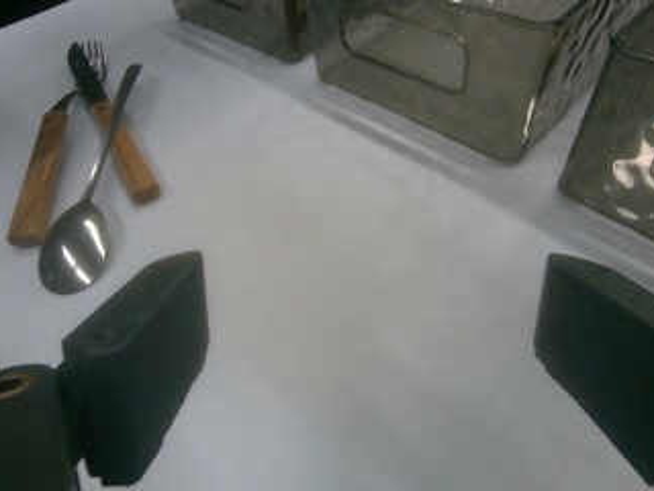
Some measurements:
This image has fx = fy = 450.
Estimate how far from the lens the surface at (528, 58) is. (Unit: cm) 18.7 cm
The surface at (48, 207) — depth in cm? 25.0 cm
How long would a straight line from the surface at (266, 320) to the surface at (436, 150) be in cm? 13.5 cm
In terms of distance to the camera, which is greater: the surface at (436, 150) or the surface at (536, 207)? the surface at (436, 150)
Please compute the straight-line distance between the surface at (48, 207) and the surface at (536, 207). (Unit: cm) 26.3 cm
